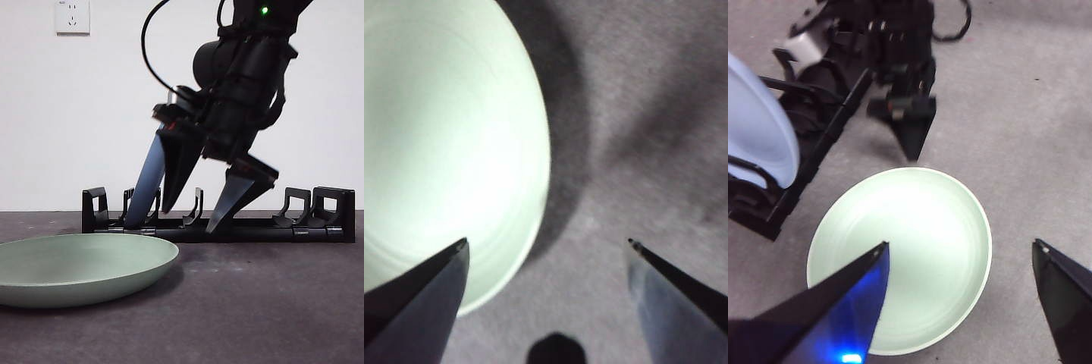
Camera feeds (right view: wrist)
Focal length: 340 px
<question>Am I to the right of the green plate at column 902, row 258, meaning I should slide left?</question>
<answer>yep</answer>
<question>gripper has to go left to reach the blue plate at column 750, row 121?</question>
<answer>yep</answer>
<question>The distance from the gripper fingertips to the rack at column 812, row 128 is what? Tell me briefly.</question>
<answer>41.0 cm in a straight line.</answer>
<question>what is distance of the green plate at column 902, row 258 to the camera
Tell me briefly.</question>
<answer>39.3 cm or so.</answer>
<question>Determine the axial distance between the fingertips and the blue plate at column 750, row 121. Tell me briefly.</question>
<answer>Approximately 28.6 cm.</answer>
